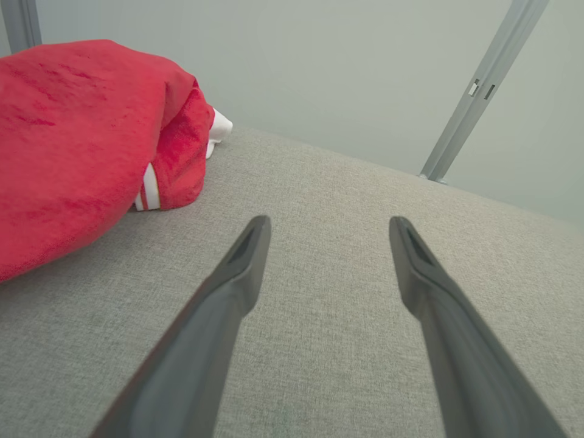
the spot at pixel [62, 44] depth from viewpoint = 8.4 inches
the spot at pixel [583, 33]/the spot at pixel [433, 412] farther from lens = the spot at pixel [583, 33]
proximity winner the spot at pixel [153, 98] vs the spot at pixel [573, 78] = the spot at pixel [153, 98]
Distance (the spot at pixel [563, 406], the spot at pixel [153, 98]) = 14.3 inches
